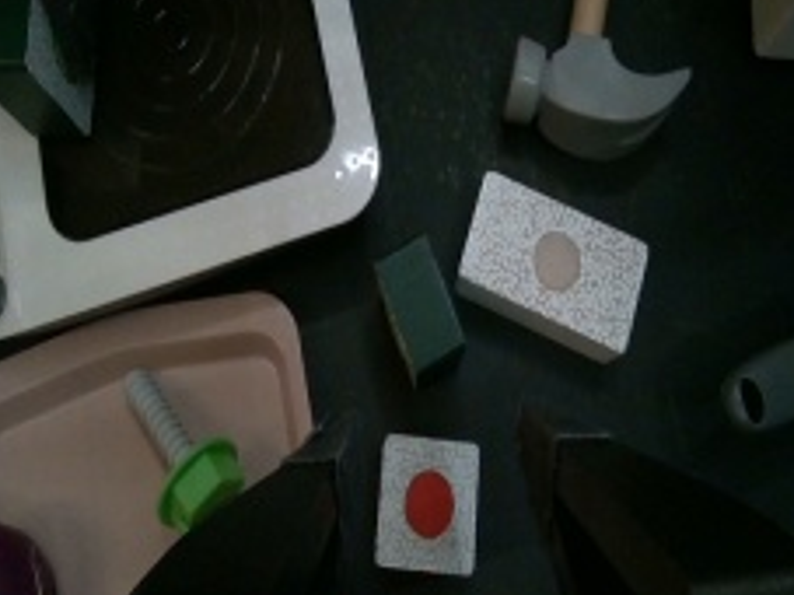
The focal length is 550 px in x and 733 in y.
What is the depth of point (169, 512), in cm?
18.7
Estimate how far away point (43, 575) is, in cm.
19.0
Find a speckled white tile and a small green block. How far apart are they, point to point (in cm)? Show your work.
Speckled white tile: pixel (557, 264), depth ≈ 20.4 cm
Small green block: pixel (417, 306), depth ≈ 19.1 cm
Difference across the image ≈ 5.4 cm
Depth difference = 20.4 - 19.1 = 1.3 cm
Total distance = √(difference across the image² + depth difference²) = √(5.4² + 1.3²) = 5.6 cm
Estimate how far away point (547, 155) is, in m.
0.230
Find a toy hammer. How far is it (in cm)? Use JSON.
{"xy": [599, 78], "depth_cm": 21.1}
